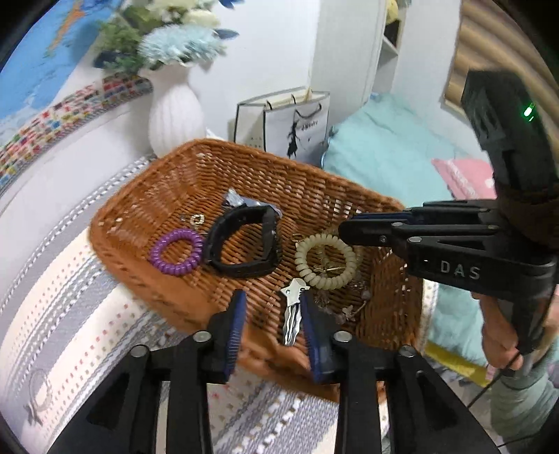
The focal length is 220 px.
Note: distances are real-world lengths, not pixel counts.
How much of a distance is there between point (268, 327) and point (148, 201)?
0.182m

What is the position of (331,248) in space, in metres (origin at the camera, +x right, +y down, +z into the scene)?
(0.055, 0.009, 0.205)

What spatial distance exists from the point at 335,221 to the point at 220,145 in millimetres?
164

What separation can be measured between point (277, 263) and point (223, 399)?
0.410ft

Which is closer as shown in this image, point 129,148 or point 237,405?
point 237,405

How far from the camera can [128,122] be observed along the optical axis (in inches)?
10.22

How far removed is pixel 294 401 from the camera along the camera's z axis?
13.8 centimetres

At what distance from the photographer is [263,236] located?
162mm

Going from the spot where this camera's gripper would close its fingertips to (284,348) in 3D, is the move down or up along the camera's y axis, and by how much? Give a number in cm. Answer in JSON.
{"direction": "down", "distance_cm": 4.9}

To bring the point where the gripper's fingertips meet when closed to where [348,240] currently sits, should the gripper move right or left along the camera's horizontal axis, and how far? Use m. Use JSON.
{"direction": "right", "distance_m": 0.054}

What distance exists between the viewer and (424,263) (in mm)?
84

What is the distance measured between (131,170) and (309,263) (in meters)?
0.320

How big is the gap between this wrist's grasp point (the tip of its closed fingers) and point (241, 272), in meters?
0.048

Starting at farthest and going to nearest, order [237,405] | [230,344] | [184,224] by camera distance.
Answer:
1. [184,224]
2. [237,405]
3. [230,344]

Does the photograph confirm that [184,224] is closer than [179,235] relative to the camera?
No

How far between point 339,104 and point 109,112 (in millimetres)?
694

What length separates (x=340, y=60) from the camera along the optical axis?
50.7 cm

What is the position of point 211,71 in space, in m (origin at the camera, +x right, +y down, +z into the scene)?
(-0.128, -0.342, 0.326)

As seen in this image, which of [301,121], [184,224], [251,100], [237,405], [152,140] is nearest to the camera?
[237,405]

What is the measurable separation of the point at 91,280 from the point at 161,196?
137mm

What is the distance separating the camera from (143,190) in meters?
0.198

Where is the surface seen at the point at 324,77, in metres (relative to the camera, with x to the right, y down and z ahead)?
(0.171, -0.561, 0.582)

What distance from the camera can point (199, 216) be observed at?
0.226 m

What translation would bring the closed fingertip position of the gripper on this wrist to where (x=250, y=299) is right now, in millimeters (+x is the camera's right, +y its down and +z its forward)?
(-20, 17, 48)

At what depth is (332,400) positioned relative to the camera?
0.294 feet

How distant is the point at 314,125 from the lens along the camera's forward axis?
58.6 cm

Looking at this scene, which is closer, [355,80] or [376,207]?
[376,207]
